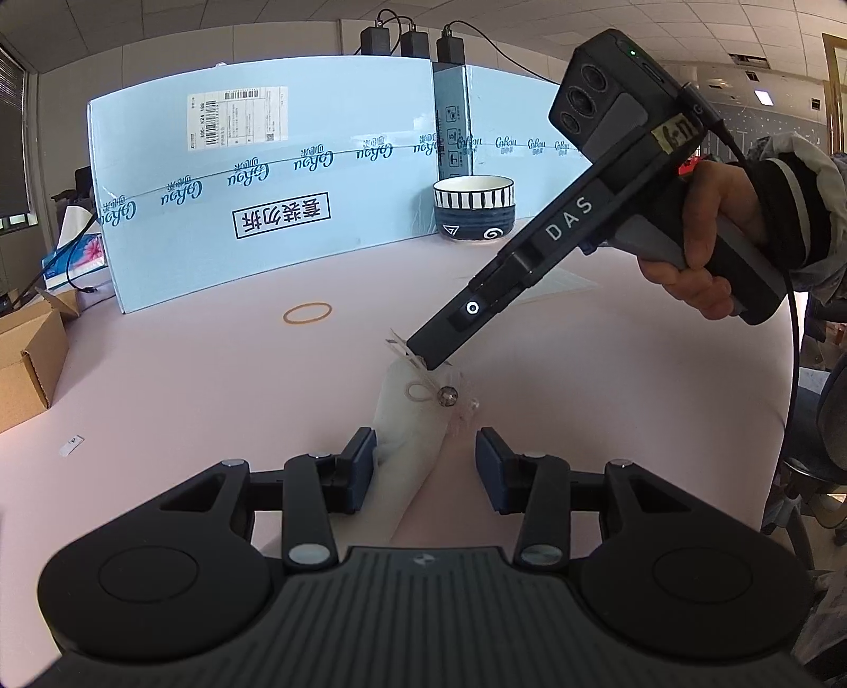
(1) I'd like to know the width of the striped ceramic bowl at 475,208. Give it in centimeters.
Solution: Around 10.7 centimeters
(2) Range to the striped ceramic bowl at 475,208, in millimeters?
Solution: Around 486 millimeters
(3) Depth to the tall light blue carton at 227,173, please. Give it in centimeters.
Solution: Around 41.0 centimeters
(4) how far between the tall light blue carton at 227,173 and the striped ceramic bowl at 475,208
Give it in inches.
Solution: Around 12.5 inches
